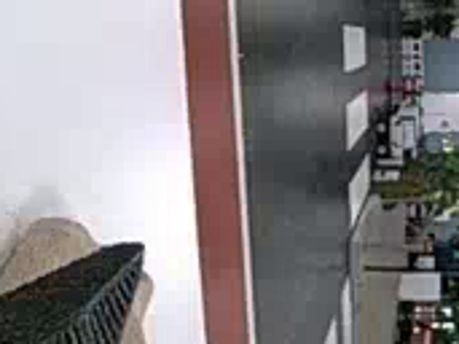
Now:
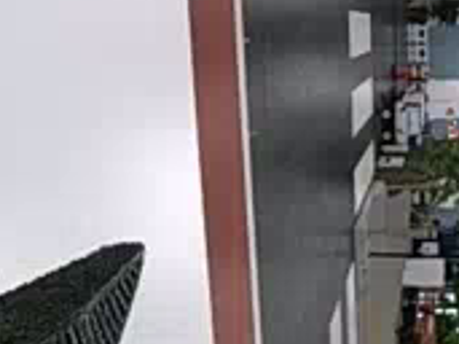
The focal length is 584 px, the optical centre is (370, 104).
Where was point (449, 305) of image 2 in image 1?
[445, 319]
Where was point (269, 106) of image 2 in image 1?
[264, 117]
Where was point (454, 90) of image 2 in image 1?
[449, 103]
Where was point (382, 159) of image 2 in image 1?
[377, 173]
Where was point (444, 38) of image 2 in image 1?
[438, 52]
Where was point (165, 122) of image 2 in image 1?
[159, 143]
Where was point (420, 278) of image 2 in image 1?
[415, 291]
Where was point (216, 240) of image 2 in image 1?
[210, 256]
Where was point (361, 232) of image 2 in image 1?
[356, 245]
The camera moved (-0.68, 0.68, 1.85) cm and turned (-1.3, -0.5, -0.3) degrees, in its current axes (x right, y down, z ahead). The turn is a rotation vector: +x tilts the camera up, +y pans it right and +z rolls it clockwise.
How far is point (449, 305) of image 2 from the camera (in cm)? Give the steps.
Match in image 1: (445, 319)
Lens distortion: small
Without the rotation = (445, 319) rotated by (1.3, 0.5, 0.3) degrees = (448, 305)
Shift in x = 448 - 449 = -1 px, too small to triangulate
Depth by eye ~ 1223.3 cm
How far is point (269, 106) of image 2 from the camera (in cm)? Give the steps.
Match in image 1: (264, 117)
Lens distortion: small
Without the rotation = (264, 117) rotated by (1.3, 0.5, 0.3) degrees = (269, 103)
Shift in y = 103 - 106 = -3 px, too small to triangulate
Depth by eye ~ 362.5 cm
